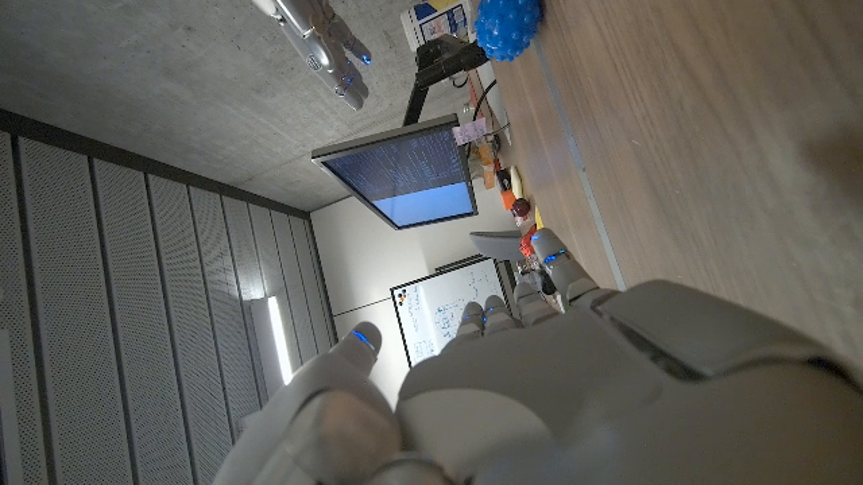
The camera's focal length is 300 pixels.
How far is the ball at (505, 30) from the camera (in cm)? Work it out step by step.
Real size ≈ 5.6 cm
Endpoints: (476, 30), (537, 30)
Apparent size = 537 - 476 = 61 px
Distance = focal length · real size / apparent size = 300 · 5.6 / 61 = 27.5 cm
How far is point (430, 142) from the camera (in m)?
0.736
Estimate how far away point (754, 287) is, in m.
0.136
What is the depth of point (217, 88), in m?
1.214
